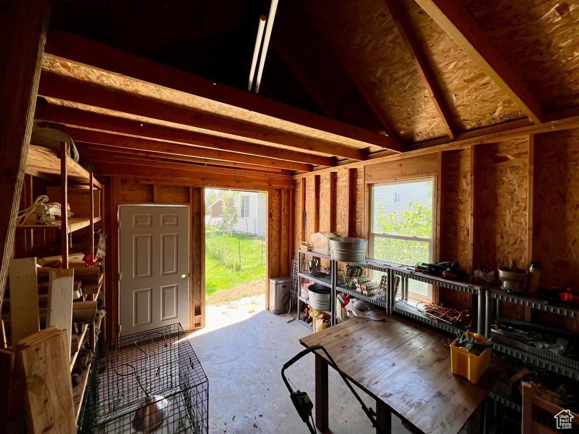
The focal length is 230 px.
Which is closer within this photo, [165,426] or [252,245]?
[165,426]

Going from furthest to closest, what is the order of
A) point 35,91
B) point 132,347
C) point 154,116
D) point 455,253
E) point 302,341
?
point 132,347 → point 455,253 → point 302,341 → point 154,116 → point 35,91

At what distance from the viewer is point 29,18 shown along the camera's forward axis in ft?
2.86

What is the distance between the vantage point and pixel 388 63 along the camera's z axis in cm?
222

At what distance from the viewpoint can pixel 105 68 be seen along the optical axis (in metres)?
1.27

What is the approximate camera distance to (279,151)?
322 centimetres

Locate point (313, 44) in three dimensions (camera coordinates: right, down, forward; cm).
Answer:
(27, -191, 255)

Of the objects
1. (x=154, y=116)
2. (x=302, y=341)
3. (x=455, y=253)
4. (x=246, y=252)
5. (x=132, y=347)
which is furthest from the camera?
(x=246, y=252)

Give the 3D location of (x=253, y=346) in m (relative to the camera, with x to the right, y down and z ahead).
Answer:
(-0.55, 1.97, 3.50)

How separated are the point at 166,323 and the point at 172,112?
11.2 ft

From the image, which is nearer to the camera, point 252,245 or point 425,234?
point 425,234

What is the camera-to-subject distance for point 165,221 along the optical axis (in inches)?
150

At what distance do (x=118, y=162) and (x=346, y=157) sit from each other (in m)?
3.31

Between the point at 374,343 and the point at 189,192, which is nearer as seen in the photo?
the point at 374,343

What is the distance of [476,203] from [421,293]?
4.03 feet

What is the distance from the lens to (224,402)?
8.21 feet

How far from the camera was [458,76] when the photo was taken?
81.4 inches

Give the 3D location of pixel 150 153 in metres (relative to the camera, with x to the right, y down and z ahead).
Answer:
(-2.01, -0.92, 3.33)

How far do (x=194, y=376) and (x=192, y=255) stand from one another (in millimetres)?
1899

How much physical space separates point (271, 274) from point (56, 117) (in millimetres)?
3928

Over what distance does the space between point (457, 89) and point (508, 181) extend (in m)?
1.02

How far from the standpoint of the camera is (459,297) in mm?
2514

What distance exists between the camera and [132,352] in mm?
3357
